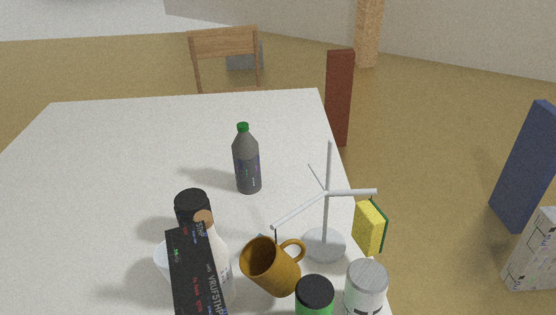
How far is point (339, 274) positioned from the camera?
2.434 feet

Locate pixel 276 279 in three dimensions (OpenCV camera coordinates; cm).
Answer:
(-0.3, 21.2, 61.0)

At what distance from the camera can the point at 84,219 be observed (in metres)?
0.897

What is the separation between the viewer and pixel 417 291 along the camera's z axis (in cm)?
158.6

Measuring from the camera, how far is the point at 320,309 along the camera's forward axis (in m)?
0.559

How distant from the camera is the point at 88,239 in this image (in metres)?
0.842

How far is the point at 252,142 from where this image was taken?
0.872 m

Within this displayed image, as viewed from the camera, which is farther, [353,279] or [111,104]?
[111,104]

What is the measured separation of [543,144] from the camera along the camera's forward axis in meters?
1.572

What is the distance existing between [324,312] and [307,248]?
220mm

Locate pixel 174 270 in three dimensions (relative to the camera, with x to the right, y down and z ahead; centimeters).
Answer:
(-13.0, 14.2, 44.0)

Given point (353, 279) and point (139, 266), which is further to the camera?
point (139, 266)

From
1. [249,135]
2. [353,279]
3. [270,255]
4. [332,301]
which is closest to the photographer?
[332,301]

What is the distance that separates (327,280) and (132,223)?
53.7cm

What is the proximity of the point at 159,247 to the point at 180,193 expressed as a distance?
125mm

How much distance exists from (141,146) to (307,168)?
0.553 metres

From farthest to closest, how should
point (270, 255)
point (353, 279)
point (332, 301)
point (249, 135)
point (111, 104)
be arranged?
point (111, 104)
point (249, 135)
point (270, 255)
point (353, 279)
point (332, 301)

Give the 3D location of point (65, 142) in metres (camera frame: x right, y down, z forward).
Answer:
(-0.726, -0.053, 1.192)

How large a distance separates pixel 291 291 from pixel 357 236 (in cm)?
17.3

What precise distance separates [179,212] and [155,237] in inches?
5.40

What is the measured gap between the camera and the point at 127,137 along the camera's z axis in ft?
3.944

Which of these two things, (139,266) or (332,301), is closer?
(332,301)

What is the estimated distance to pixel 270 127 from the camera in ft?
4.007
